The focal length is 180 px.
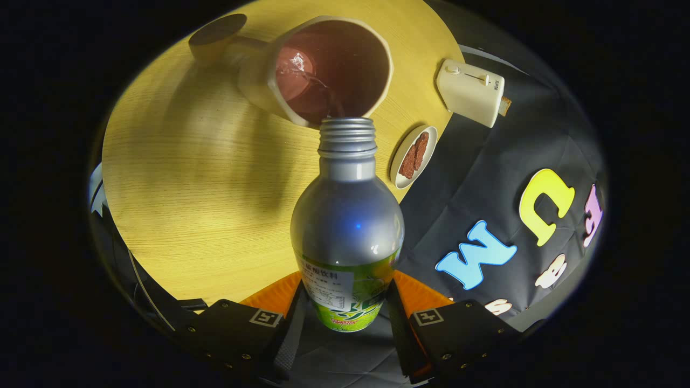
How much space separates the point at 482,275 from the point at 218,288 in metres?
0.96

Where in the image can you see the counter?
(188,187)

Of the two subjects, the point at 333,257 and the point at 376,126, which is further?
the point at 376,126

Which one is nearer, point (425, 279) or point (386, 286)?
point (386, 286)

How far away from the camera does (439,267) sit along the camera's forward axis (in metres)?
0.67

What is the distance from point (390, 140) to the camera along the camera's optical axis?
1.139ft

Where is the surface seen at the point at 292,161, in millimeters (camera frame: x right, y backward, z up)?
(-82, -239, 65)

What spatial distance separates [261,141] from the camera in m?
0.19

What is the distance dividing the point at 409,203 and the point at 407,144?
1.340 ft

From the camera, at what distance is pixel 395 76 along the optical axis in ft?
0.76

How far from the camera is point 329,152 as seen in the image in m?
0.08

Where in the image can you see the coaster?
(219, 29)

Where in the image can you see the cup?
(324, 70)

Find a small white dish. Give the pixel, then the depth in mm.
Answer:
(413,155), 430 mm

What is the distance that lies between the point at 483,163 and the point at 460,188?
0.510ft

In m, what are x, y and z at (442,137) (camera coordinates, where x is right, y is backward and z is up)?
(0.367, -0.590, 0.289)

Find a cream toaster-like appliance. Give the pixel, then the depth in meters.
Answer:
(470, 90), 0.228 meters

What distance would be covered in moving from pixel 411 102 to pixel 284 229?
1.314ft

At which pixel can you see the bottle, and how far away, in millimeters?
[348, 232], 75 millimeters

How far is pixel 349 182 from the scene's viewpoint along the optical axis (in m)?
0.08

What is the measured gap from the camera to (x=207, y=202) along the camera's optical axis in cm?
18.0

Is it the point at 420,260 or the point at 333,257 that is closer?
the point at 333,257

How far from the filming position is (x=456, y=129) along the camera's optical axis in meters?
0.55
